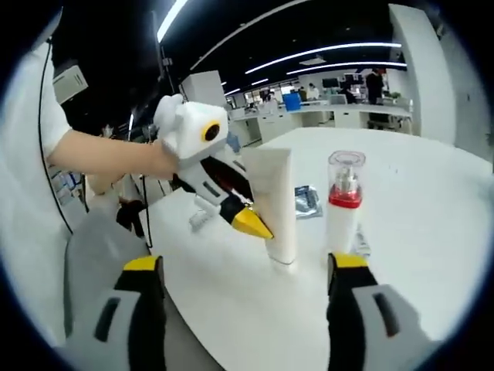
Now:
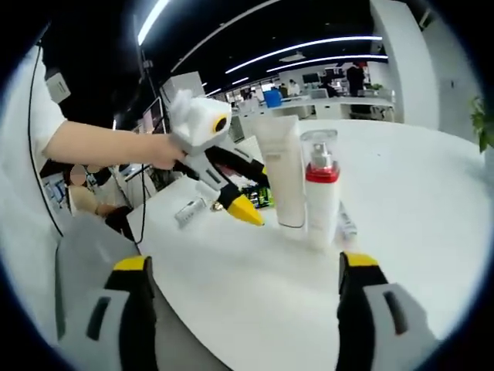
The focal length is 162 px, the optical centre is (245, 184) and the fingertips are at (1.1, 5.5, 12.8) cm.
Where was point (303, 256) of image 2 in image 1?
[316, 272]
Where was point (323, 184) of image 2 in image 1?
[345, 208]
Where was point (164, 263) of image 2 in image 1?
[174, 266]
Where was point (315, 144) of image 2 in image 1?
[342, 169]
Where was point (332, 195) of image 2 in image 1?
[352, 220]
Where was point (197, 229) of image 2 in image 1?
[210, 236]
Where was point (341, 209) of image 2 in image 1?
[358, 231]
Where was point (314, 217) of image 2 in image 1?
[333, 239]
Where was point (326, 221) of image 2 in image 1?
[343, 243]
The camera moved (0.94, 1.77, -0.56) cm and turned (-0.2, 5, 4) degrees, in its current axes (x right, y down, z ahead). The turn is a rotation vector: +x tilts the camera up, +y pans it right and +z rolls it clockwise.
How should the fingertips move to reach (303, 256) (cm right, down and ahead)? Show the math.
In image 1: (316, 272)
Lens distortion: too large to triangulate
Estimated depth ≈ 21.0 cm
Right of the camera ≈ 8.5 cm
Down from the camera ≈ 10.6 cm
From the fingertips = (right, down, depth) - fingertips = (8.5, 10.6, 21.0) - (1.1, 5.5, 12.8) = (7.4, 5.1, 8.2) cm
Would closing now pinch that exact spot? no
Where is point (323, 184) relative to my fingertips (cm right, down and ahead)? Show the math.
In image 1: (345, 208)
Lens distortion: too large to triangulate
Estimated depth ≈ 15.4 cm
Right of the camera ≈ 8.0 cm
Down from the camera ≈ 0.0 cm
From the fingertips = (right, down, depth) - fingertips = (8.0, 0.0, 15.4) - (1.1, 5.5, 12.8) = (6.9, -5.5, 2.6) cm
Would closing now pinch that exact spot? no
